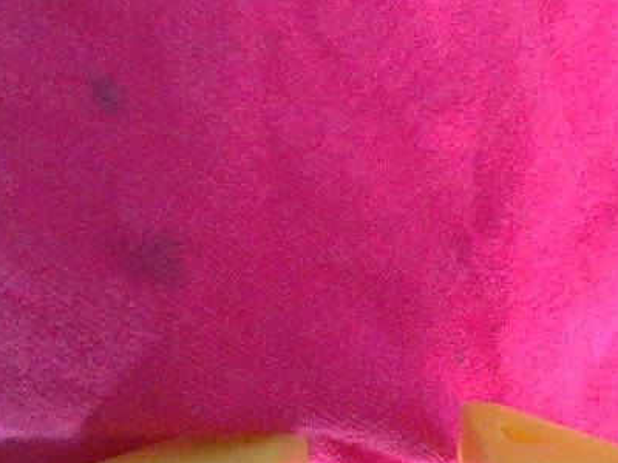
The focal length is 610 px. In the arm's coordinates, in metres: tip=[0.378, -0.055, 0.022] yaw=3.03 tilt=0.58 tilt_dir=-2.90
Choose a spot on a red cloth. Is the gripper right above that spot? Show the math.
Red cloth: at (331, 139)
Going straight down, the gripper lands at: (369, 426)
Offset right in the image ≈ -0.005 m
Offset up in the image ≈ 0.046 m
Image right, in the arm's axes = (cos(yaw), sin(yaw)) = (cos(3.03), sin(3.03)) = (-0.994, 0.111)
Image up, in the arm's axes = (-sin(yaw), cos(yaw)) = (-0.111, -0.994)
Move = offset right * image right + offset up * image up = -0.005 * (-0.994, 0.111) + 0.046 * (-0.111, -0.994) = (0.000, -0.046) m
Goal = tip + move = (0.378, -0.055) + (0.000, -0.046) = (0.378, -0.101) m
Length of the move = sqrt(0.000^2 + (-0.046)^2) = 0.046 m
Lined up (within 0.02 m)? 0.046 >= 0.02, so no
